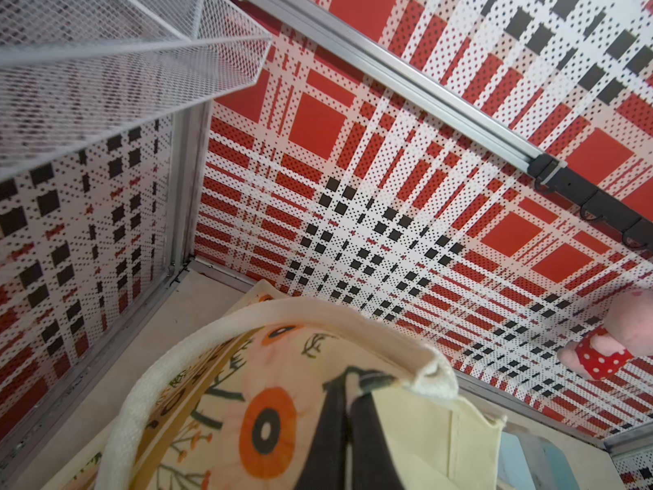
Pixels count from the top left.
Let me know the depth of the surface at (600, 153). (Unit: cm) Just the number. 34.7
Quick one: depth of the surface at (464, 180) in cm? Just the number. 40.9
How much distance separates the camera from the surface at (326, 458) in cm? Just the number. 6.3
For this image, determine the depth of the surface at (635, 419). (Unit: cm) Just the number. 65.7
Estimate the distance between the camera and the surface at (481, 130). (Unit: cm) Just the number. 33.9
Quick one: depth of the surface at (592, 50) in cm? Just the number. 29.0
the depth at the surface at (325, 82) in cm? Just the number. 36.8
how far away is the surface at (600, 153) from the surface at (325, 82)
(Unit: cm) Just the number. 38.4
